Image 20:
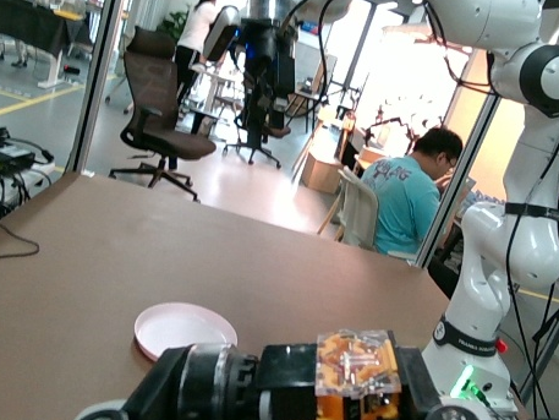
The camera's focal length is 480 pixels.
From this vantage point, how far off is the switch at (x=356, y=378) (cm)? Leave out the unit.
13.0
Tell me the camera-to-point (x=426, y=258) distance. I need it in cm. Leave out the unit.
161.5
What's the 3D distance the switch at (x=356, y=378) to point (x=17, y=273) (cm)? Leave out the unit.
93.9
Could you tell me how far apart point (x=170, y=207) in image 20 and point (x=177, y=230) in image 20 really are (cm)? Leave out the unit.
15.6
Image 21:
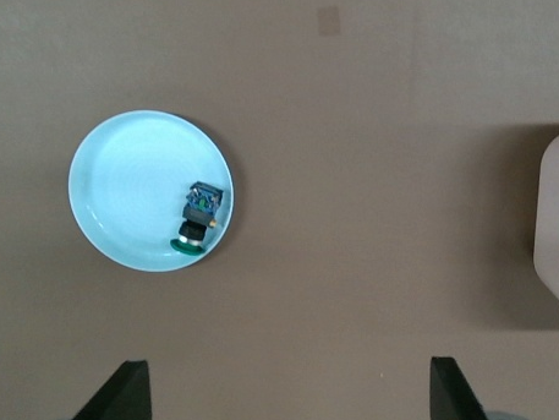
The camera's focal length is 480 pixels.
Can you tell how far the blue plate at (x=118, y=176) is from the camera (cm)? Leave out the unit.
56.1
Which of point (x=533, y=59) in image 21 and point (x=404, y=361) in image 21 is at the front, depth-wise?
point (x=533, y=59) in image 21
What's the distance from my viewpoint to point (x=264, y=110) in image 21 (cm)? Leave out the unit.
53.1
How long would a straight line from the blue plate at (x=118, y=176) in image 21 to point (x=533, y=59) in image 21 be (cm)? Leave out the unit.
48.8
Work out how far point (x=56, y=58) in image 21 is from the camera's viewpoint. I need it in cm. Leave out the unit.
53.6
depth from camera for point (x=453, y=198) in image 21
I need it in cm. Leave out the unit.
53.7
